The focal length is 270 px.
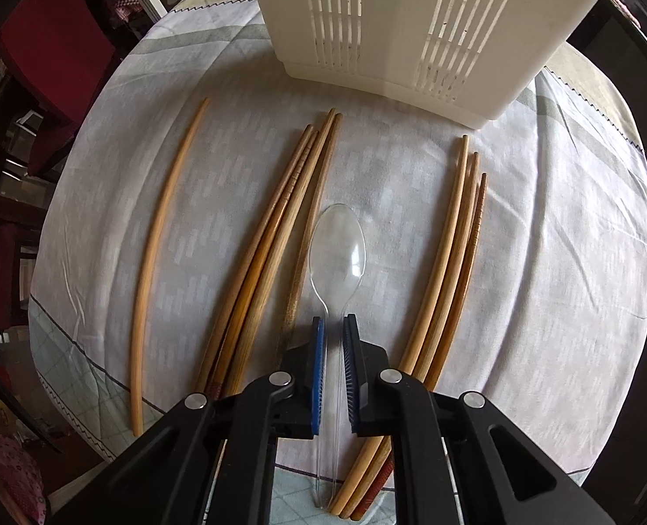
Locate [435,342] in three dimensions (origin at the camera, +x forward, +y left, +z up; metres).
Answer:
(0.121, -0.055, -0.040)

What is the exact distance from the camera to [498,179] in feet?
0.420

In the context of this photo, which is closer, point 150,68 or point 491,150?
point 491,150

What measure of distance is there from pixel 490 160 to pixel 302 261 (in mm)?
124

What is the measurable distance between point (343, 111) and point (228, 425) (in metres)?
0.160

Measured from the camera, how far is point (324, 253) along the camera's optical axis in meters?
0.133

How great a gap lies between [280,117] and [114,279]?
0.500 ft

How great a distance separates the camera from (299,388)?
79 mm

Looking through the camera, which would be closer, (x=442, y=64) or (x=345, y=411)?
(x=442, y=64)

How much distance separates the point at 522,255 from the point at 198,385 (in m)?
0.198

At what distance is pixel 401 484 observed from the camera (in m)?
0.044

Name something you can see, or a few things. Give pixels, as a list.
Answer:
- clear plastic spoon [338,248]
- cloth-covered table [573,235]
- holder [402,29]

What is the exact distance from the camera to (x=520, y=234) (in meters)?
0.124

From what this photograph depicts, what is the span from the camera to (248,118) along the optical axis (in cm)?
14.4

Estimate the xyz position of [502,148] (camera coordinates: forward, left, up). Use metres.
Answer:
(0.129, -0.110, 0.070)

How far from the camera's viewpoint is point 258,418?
0.207 feet

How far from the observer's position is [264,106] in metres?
0.144
